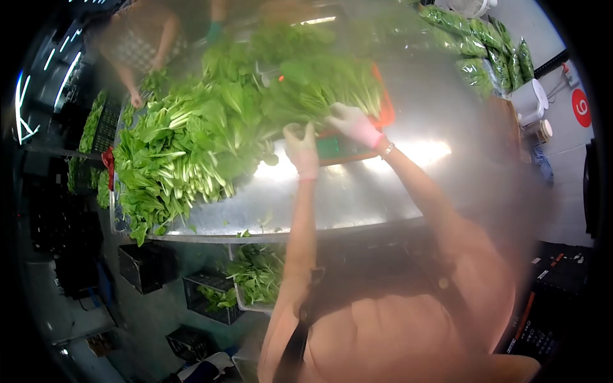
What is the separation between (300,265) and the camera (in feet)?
1.281

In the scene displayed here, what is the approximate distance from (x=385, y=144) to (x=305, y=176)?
0.187 metres

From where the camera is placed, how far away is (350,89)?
1.407ft

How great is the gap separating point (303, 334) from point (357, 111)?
0.425 meters

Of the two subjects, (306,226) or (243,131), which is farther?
(243,131)

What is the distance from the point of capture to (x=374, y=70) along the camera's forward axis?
44.5 cm

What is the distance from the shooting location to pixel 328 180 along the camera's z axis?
1.901 feet

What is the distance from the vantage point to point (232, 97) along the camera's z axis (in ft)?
1.808

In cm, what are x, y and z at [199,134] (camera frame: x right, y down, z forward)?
(-31.9, -17.5, 56.0)

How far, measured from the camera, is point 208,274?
1543mm

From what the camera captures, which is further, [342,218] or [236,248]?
[236,248]

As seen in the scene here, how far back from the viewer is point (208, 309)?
4.085 ft

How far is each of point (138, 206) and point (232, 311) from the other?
1007 mm

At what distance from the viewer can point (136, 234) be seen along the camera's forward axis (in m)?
0.664

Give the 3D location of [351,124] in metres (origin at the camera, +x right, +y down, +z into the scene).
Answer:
(0.114, -0.137, 0.398)

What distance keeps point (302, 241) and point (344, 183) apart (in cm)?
25.0

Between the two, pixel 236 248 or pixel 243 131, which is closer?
pixel 243 131

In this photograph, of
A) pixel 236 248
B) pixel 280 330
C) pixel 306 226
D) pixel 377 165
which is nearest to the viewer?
pixel 280 330

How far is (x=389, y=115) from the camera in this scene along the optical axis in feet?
1.525

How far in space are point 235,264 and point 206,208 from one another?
60.4 cm

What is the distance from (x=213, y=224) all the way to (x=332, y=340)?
22.86 inches

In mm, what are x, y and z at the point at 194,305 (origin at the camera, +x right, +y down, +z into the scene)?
(-851, 955, 1232)

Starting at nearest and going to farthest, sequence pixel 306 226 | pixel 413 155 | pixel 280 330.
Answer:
pixel 280 330
pixel 306 226
pixel 413 155
